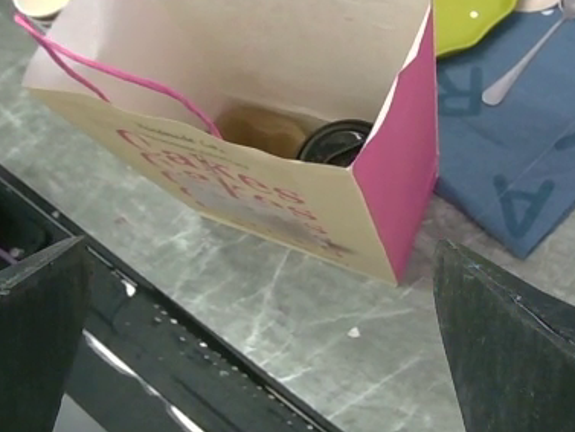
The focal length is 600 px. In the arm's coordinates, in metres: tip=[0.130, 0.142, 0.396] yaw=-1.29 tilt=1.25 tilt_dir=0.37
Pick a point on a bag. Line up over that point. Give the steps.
Bag: at (192, 25)
Spot straight below the gripper: (407, 362)
Offset right in the picture ≈ -0.128 m
Offset up in the picture ≈ 0.238 m
Picture right, in the arm's axes = (cos(yaw), sin(yaw)) = (cos(-1.29), sin(-1.29)) = (0.277, -0.961)
Picture up, in the arm's axes = (-sin(yaw), cos(yaw)) = (0.961, 0.277)
Move = offset right × picture right + offset up × picture up = -0.128 × (0.277, -0.961) + 0.238 × (0.961, 0.277) = (0.193, 0.189) m
New position = tip + move = (0.130, 0.142) + (0.193, 0.189) = (0.323, 0.331) m
Length of the move = √(0.193² + 0.189²) = 0.270 m
Lined up before the move (within 0.02 m)? 0.270 ≥ 0.02, so no
